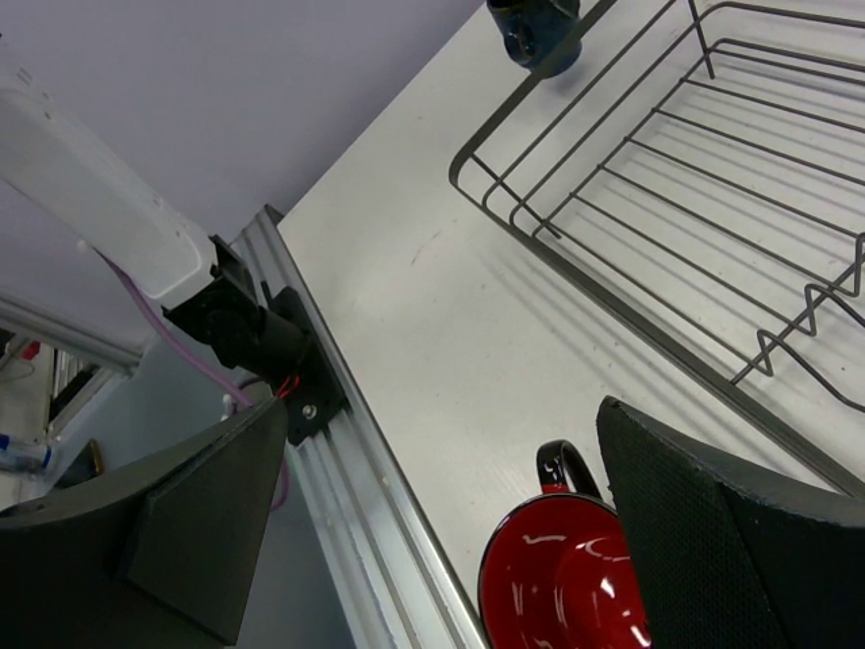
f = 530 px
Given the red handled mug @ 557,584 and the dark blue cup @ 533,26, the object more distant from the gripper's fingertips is the dark blue cup.
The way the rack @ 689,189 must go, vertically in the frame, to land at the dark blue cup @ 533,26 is up.
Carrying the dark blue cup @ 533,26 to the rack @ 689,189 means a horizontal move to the right in the frame.
